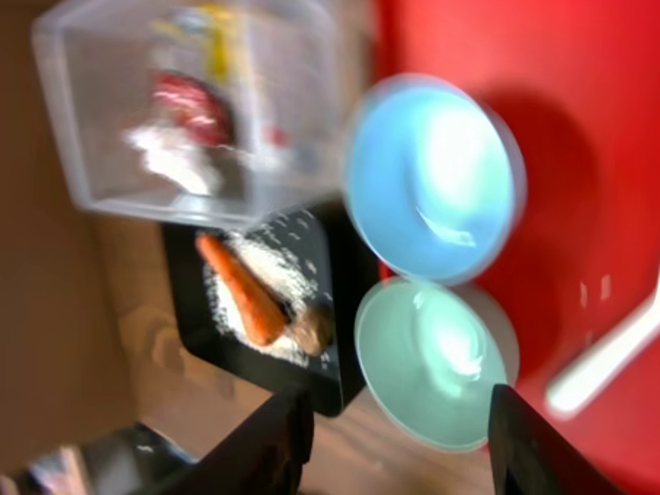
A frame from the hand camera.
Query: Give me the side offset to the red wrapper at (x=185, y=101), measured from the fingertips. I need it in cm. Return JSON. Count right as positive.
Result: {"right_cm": -20.8}
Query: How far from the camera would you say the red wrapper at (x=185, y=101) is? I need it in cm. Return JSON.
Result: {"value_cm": 45.8}
